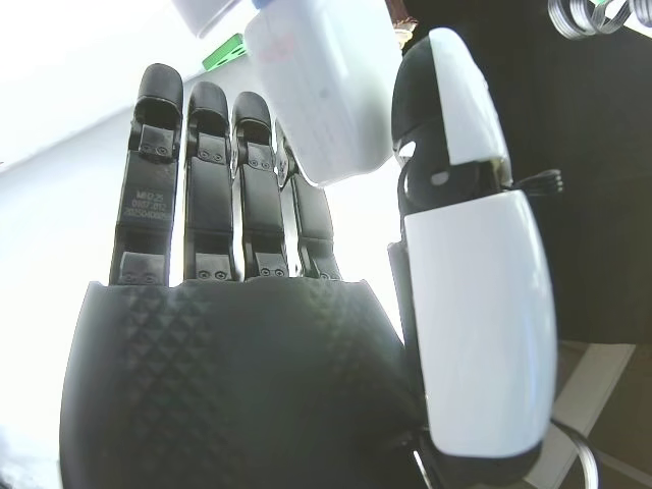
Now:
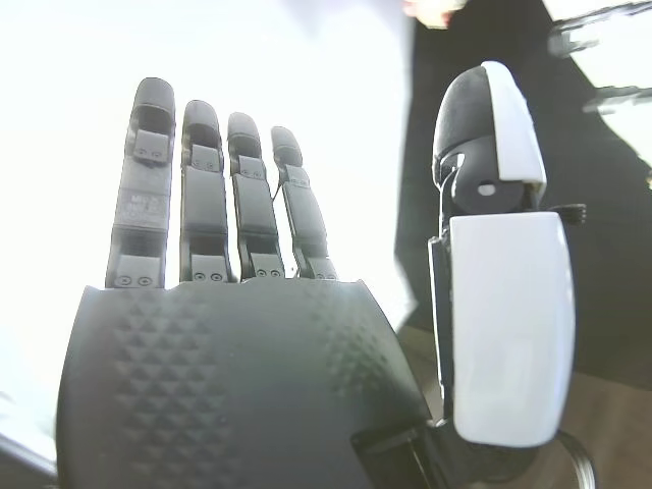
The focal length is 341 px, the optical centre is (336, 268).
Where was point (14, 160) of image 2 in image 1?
[59, 359]
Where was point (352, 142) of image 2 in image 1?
[357, 205]
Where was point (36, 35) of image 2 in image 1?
[39, 257]
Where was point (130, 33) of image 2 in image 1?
[108, 218]
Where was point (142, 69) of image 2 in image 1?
hidden
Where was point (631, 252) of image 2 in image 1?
out of view
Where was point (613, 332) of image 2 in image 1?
out of view
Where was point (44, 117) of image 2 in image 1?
[68, 317]
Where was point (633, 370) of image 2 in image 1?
out of view
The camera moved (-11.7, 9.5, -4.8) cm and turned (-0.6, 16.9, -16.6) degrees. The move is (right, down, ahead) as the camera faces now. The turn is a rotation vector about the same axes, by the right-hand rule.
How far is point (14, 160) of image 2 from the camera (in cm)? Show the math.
Match in image 1: (59, 359)
Lens distortion: too large to triangulate
Depth ≈ 31.6 cm
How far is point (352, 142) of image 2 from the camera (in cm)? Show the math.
Match in image 1: (357, 205)
Lens distortion: small
Corrected for the turn = (357, 205) rotated by (0.6, -16.9, 16.6) degrees = (275, 194)
Disparity in x = 275 − 352 = -77 px
Pixels from centre = 275 − 336 = -61 px
Depth = (focal length × move right − pixels from centre × move ahead) ÷ disparity = (341 × (-11.7) − (-61) × (-4.8)) ÷ (-77) = (-3989.7 − 292.8) ÷ (-77) = -4282.5 ÷ (-77) = 55.6 cm
